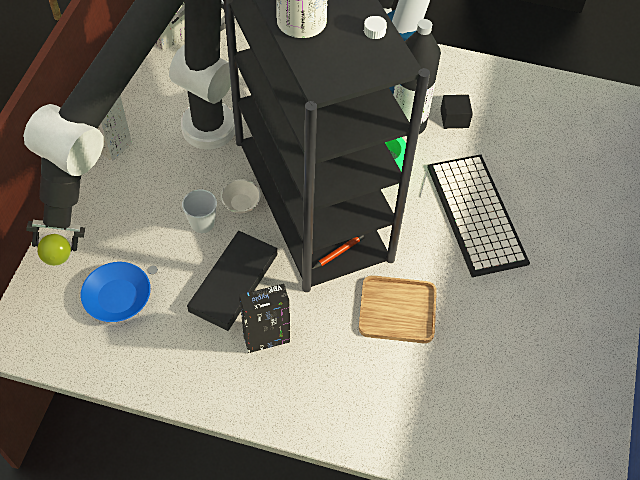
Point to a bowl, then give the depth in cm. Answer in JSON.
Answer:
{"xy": [240, 196], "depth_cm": 192.6}

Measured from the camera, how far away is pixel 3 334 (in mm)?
1734

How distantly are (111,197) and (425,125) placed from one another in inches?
29.12

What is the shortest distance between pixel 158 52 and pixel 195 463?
42.54 inches

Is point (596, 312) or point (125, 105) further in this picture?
point (125, 105)

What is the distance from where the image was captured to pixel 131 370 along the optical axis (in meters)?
1.699

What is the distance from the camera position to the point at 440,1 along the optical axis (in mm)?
3313

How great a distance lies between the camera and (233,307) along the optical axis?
174.7 centimetres

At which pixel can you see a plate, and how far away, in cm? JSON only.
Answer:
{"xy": [115, 291], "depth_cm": 178.9}

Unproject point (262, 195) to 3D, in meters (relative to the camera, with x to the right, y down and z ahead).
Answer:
(-0.128, -0.099, 1.934)

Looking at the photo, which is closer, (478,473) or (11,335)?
(478,473)

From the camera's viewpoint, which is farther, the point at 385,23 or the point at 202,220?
the point at 202,220

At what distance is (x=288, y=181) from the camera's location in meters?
1.770

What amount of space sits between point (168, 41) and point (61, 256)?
71.2cm

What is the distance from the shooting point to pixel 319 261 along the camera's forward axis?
5.958ft

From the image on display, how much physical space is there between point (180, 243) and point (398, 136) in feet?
1.973

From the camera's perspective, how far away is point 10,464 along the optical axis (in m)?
2.282

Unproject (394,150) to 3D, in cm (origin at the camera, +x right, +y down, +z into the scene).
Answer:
(17.2, -20.7, 200.2)

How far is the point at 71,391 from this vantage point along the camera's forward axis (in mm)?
1674
